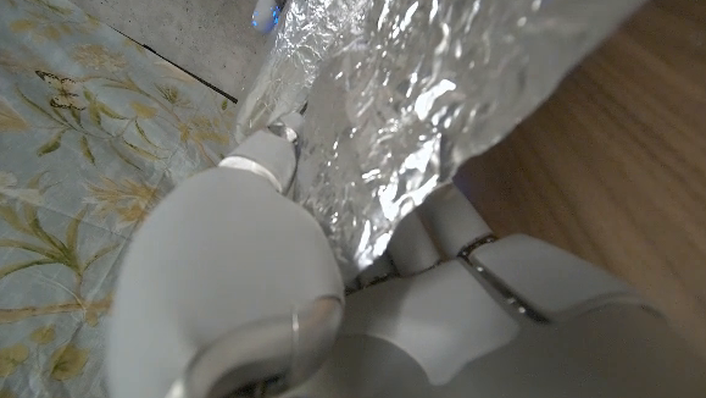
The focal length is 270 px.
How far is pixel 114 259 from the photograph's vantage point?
1.178ft

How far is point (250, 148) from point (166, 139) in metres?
0.565

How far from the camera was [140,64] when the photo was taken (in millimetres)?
596

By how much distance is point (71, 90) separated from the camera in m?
0.465

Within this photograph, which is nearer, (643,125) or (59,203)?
(643,125)

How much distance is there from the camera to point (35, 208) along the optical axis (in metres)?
0.333

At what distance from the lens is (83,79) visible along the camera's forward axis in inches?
19.29

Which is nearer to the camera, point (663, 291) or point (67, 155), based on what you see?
point (663, 291)

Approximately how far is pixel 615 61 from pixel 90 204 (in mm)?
562

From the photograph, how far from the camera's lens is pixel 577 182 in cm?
13.4

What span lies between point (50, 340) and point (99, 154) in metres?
0.266

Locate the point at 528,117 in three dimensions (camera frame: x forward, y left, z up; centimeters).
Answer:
(17.0, -10.7, 4.5)

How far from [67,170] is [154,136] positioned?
0.156 m

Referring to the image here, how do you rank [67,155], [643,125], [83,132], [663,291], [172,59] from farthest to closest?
[172,59]
[83,132]
[67,155]
[643,125]
[663,291]

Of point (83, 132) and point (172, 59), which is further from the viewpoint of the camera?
point (172, 59)

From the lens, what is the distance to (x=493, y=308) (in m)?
0.060

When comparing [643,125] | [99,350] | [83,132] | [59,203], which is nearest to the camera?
[643,125]

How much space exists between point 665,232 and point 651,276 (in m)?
0.017

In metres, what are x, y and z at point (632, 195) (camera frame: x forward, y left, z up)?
(0.116, -0.117, 0.001)

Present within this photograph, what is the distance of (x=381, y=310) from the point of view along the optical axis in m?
0.065

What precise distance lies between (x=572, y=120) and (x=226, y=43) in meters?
0.812

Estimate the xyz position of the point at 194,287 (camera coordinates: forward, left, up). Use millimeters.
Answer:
(45, 27, -14)

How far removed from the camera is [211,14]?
0.688 m
